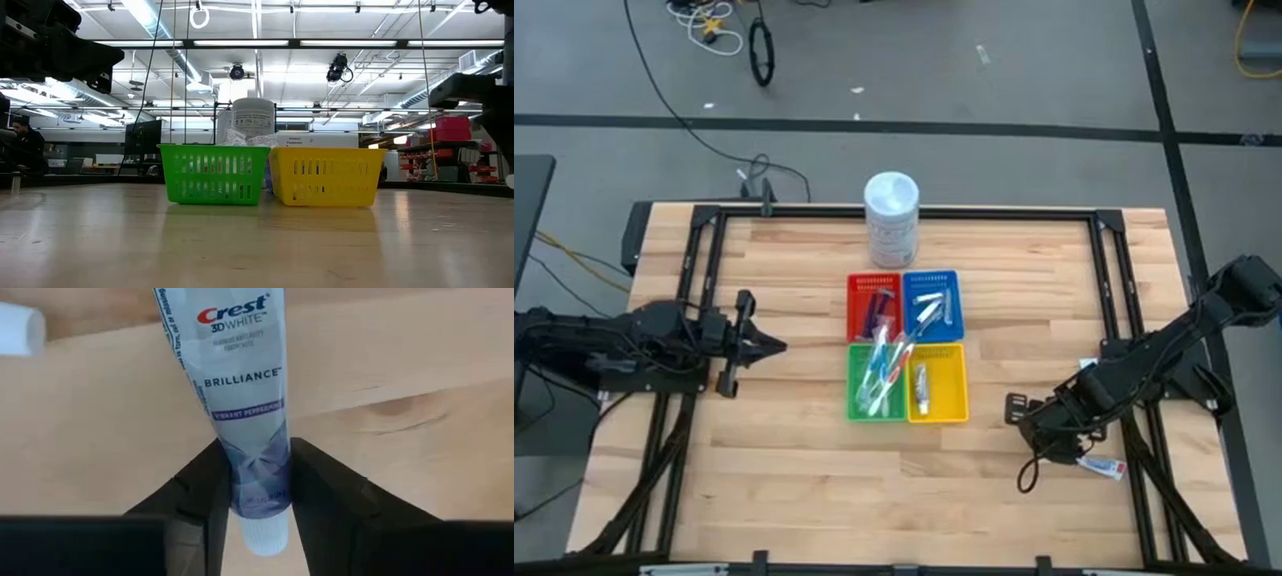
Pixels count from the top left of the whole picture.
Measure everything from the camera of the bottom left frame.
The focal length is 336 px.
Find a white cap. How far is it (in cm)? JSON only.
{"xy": [265, 534], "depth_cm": 10.6}
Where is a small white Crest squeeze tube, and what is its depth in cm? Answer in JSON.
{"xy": [222, 349], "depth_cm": 7.6}
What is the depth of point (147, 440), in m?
0.132
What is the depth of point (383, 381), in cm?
13.8
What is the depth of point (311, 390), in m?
0.135
